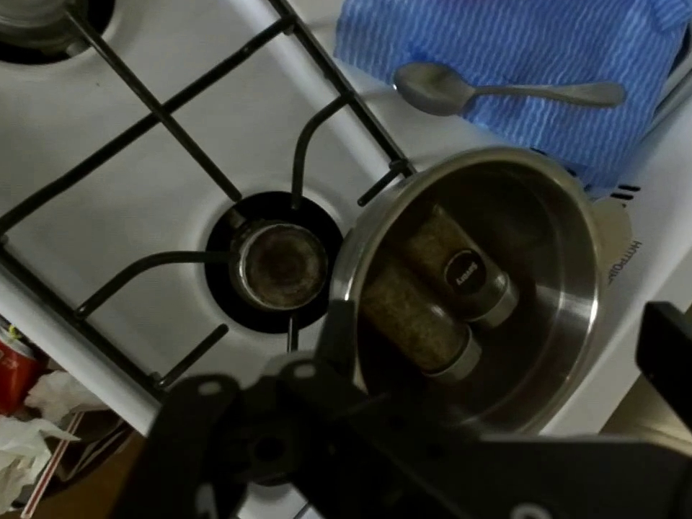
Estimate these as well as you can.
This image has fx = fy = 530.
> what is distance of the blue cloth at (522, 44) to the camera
38.9 cm.
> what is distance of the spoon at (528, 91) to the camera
39.5 cm.
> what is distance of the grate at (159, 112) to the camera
31.2 cm.
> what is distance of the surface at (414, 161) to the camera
39.3 cm.
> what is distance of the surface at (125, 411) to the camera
33.1 cm.
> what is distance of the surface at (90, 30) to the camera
30.0 cm.
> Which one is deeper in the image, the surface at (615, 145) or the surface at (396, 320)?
The surface at (615, 145).
